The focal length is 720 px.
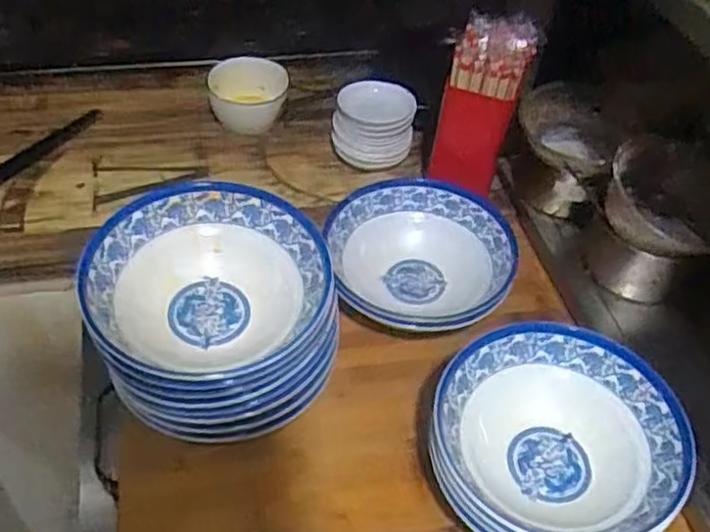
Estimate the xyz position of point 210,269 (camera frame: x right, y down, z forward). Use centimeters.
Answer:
(-12.7, 0.3, 63.3)

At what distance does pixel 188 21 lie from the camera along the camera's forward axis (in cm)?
111.9

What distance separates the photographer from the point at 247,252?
0.638m

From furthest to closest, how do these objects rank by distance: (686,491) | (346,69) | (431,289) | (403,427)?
(346,69)
(431,289)
(403,427)
(686,491)

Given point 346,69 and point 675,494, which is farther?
point 346,69

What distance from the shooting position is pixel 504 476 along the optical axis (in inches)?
23.21

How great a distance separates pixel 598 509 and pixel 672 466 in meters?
0.065

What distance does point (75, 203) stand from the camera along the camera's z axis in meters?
0.824

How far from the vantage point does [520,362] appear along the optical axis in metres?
0.634

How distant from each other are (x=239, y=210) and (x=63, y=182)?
1.029 feet

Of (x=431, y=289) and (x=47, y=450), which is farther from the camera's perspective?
(x=47, y=450)

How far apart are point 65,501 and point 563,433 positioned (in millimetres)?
917

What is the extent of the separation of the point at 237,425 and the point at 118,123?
50.2cm

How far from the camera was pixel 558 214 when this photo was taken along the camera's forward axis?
855 mm

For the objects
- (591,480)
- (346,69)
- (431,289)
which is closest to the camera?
(591,480)

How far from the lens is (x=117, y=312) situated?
1.925 feet

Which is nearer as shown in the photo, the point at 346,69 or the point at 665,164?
the point at 665,164

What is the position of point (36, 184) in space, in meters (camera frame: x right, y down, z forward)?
(-0.368, -0.094, 0.835)

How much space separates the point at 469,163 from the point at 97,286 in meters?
0.432

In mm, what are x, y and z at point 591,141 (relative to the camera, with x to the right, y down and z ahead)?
(292, -154, 887)

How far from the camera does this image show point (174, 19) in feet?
3.720

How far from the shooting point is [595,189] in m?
0.816

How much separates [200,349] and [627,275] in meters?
0.452
